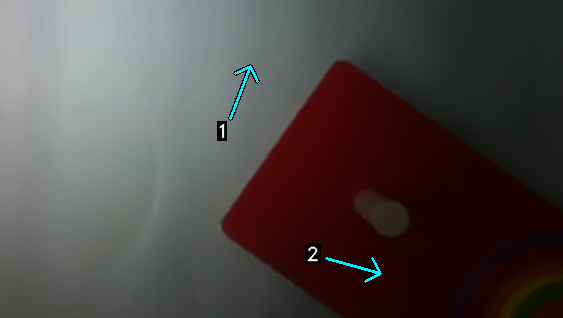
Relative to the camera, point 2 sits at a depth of 27.2 cm.
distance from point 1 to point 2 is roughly 6.8 cm
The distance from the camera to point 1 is 28.0 cm.
